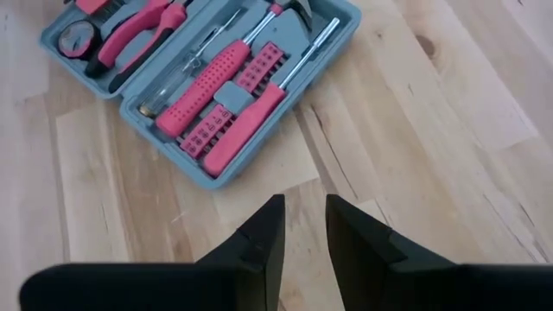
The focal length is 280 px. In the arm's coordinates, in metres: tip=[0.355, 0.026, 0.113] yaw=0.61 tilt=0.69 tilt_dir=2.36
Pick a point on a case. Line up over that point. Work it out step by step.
Case: pixel (217, 86)
Spot straight below the gripper: (313, 226)
Error right in the picture ~ -0.077 m
Error up in the picture ~ 0.116 m
Picture right, in the arm's axes = (cos(yaw), sin(yaw)) = (cos(0.61), sin(0.61)) = (0.820, 0.573)
Picture up, in the arm's axes = (-sin(yaw), cos(yaw)) = (-0.573, 0.820)
Move = error right * picture right + error up * picture up = -0.077 * (0.820, 0.573) + 0.116 * (-0.573, 0.820) = (-0.130, 0.051) m
New position = tip + move = (0.355, 0.026) + (-0.130, 0.051) = (0.225, 0.077) m
Length of the move = sqrt((-0.130)**2 + 0.051**2) = 0.140 m
Lined up before moving (within 0.02 m)? 0.140 >= 0.02, so no
